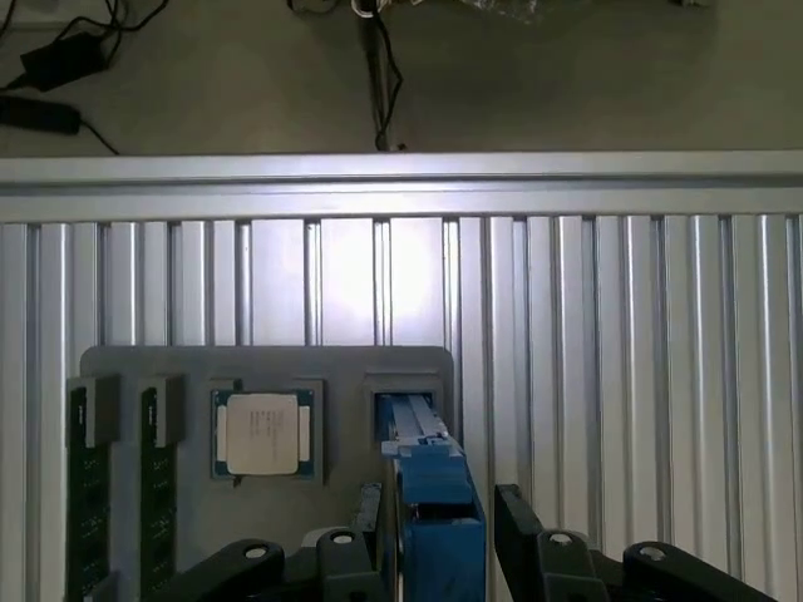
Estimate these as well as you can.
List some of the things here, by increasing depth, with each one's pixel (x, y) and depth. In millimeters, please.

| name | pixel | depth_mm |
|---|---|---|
| blue plastic connector | [443, 532] | 117 |
| green RAM stick | [88, 467] | 246 |
| green RAM stick | [158, 458] | 246 |
| gray plastic tray | [212, 514] | 261 |
| black power adapter | [47, 68] | 1115 |
| black cable | [113, 26] | 1118 |
| black power adapter | [49, 117] | 1119 |

